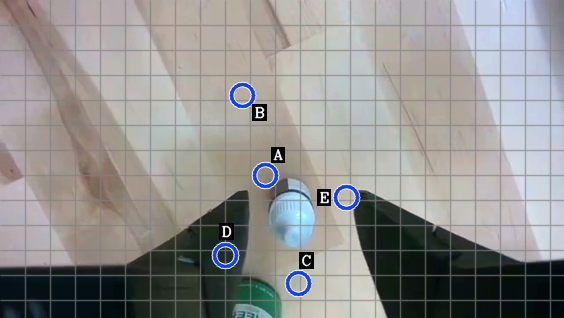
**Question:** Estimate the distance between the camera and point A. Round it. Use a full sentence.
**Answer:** The depth at point A is 0.14 m.

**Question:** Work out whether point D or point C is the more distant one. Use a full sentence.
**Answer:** Depth comparison of point D and point C: the farther is point C.

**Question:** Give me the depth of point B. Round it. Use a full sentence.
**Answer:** In this image, the depth of point B is roughly 0.13 m.

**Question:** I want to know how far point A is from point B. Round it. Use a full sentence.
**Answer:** The segment joining point A and point B has a length of 0.04 m.

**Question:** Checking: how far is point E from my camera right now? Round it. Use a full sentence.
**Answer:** Seen from the camera, point E lies at a depth of 0.14 m.

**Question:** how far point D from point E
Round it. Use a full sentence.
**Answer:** The Euclidean distance from point D to point E measures 0.08 m.

